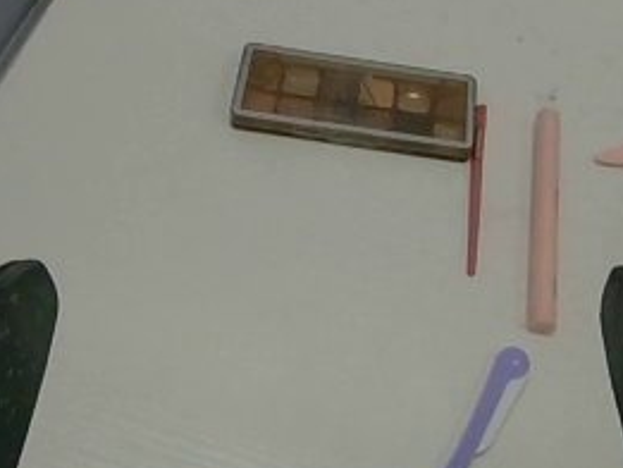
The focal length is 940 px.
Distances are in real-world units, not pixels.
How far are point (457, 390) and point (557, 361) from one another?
0.052 m

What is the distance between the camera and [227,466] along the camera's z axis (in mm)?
407

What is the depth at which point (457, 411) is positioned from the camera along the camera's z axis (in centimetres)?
42.5

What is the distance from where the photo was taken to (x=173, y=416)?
41.6 centimetres

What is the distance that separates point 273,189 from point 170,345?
0.096m

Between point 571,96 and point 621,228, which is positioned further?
point 571,96

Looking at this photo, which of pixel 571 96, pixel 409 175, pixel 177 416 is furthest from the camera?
pixel 571 96

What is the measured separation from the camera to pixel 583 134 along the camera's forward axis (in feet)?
1.661

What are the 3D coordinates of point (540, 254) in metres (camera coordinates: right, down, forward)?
(0.115, 0.010, 0.463)

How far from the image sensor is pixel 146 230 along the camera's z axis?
1.512 feet

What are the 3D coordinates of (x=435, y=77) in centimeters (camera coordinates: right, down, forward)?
(6.9, -8.6, 50.8)

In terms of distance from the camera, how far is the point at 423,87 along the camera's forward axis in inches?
19.89

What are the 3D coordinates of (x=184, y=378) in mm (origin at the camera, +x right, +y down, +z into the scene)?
(-56, 64, 425)

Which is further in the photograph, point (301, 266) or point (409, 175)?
point (409, 175)

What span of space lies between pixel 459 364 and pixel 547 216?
95 mm

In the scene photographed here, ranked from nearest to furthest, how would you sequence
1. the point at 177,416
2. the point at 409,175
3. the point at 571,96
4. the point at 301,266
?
the point at 177,416 < the point at 301,266 < the point at 409,175 < the point at 571,96

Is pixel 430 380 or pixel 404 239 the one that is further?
pixel 404 239

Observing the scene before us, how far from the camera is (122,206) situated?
1.529ft

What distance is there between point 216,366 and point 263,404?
28 millimetres

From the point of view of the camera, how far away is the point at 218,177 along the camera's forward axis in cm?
47.8

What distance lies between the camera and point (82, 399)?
16.45 inches

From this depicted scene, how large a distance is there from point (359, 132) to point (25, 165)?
170mm

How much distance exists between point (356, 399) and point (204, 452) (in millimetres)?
71
